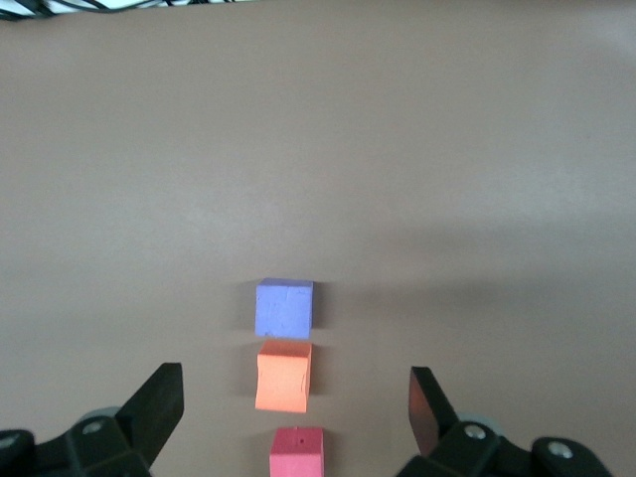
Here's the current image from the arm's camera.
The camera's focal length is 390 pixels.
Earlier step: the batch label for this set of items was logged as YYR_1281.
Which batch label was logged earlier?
YYR_1281
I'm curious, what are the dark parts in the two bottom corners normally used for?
They are gripper fingers, used to grasp and hold objects.
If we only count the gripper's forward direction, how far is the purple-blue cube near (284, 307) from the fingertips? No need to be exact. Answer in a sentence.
The forward offset of the purple-blue cube near (284, 307) from the gripper's fingertips along the gripper's axis is 268 millimeters.
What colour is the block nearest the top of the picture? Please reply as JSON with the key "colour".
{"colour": "blue"}
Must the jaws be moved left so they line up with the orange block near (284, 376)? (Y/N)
Y.
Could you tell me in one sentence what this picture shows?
A blue, an orange and a pink block sit in a line on a plain greyish surface, with two black gripper fingers reaching in from the bottom corners and some dark cables at the top left.
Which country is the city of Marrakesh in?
Morocco
